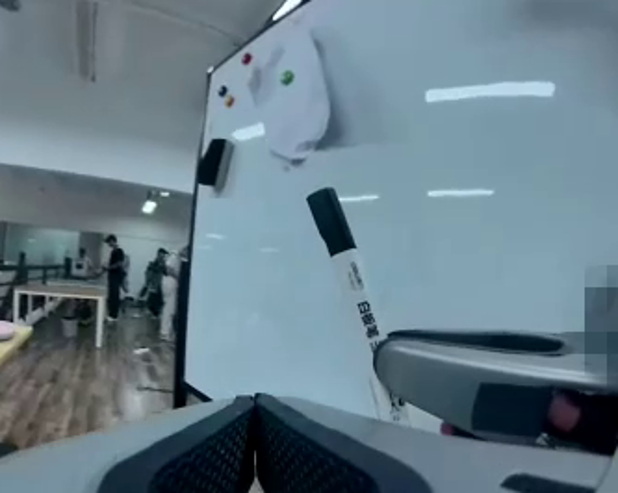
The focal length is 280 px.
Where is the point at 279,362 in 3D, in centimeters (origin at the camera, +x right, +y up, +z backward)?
(-4.5, -19.5, -44.7)

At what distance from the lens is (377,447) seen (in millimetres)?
66

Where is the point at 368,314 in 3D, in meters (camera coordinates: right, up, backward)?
(0.030, -0.034, -0.141)

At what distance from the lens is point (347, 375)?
0.374 meters

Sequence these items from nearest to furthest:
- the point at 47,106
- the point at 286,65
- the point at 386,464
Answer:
the point at 386,464, the point at 286,65, the point at 47,106

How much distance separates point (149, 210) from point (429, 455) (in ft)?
17.206

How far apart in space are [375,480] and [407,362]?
0.072m

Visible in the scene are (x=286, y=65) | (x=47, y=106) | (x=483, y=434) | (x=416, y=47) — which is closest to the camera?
(x=483, y=434)

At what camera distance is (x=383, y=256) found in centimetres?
37.1

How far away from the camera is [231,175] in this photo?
0.590 m

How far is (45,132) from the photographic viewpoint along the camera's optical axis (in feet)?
6.699

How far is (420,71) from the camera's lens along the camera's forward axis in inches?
14.20

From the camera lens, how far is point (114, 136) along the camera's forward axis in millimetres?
2572

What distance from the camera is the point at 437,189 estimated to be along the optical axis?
13.35 inches

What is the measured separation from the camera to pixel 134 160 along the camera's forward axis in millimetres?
2739

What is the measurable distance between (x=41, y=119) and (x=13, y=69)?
74.5cm

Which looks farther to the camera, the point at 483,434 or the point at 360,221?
the point at 360,221

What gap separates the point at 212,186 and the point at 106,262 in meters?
4.665

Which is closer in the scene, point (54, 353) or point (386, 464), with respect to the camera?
point (386, 464)

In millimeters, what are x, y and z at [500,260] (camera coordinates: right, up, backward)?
(209, -13, -289)

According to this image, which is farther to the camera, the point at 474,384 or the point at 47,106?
the point at 47,106

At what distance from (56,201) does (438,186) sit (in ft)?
16.936

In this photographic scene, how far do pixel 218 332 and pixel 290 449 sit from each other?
52.6cm
